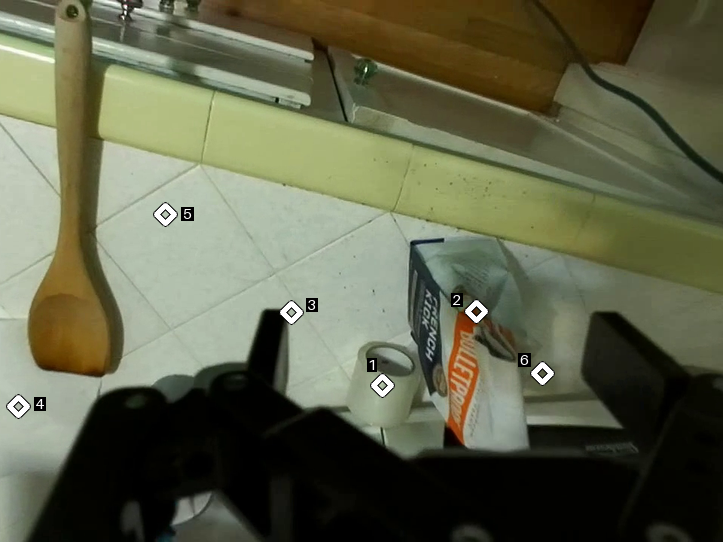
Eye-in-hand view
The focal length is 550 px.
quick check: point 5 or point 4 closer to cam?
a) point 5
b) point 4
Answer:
a
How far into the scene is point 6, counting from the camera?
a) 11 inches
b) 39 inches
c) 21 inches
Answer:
c
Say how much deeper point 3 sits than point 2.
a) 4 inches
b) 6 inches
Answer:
a
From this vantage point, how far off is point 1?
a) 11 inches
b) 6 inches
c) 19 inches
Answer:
c
